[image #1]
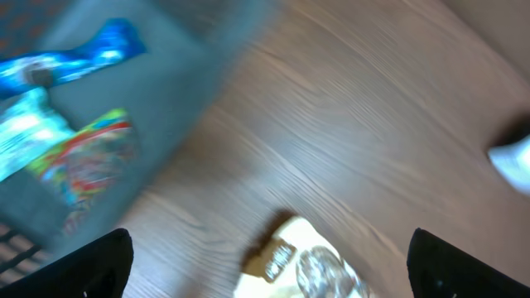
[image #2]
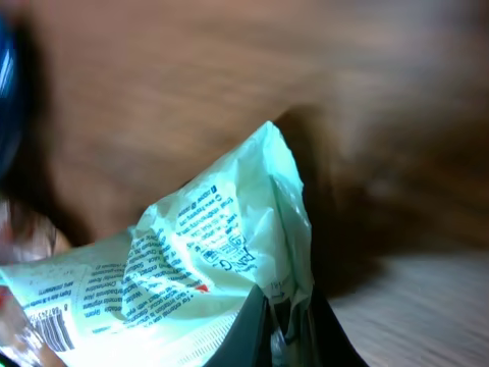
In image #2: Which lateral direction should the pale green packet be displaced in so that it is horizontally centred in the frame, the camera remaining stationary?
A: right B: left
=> A: right
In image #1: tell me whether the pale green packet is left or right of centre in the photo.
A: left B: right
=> A: left
